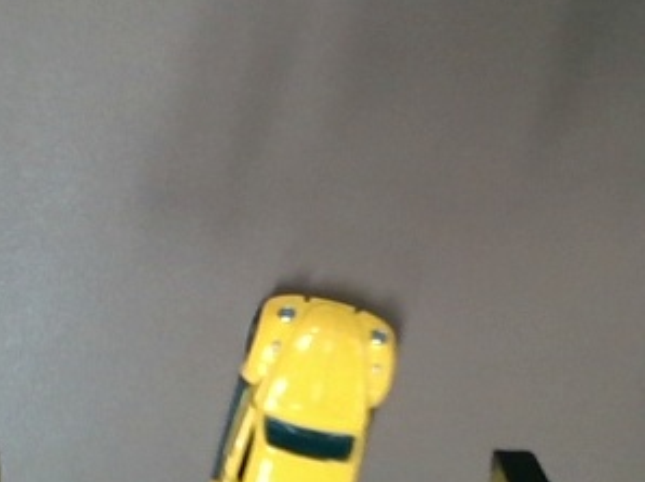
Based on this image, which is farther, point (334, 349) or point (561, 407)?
point (561, 407)

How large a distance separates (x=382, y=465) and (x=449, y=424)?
0.091ft

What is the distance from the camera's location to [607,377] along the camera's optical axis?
1.000 ft

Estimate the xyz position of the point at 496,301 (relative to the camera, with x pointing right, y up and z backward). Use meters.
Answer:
(0.060, -0.021, -0.294)

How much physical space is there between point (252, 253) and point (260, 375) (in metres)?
0.040

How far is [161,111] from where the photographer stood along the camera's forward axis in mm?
267

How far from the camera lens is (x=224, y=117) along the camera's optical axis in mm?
270

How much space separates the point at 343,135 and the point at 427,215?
0.040 meters

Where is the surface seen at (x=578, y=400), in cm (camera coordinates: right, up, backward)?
(9.1, -5.7, -30.6)

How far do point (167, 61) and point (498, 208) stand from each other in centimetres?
12.1

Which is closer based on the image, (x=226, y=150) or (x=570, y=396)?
(x=226, y=150)

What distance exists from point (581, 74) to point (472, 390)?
4.55 inches

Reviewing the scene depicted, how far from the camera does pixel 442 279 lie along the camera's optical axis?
29.1 cm

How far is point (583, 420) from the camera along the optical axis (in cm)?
30.8

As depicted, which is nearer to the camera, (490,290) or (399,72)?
(399,72)

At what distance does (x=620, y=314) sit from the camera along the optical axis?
0.983ft

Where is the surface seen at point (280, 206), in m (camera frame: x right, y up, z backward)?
(-0.014, 0.012, -0.279)

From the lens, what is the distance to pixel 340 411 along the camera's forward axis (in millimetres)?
272

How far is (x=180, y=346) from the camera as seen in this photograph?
0.287 m

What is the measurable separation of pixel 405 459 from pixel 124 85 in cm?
16.2

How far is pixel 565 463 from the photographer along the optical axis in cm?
31.1
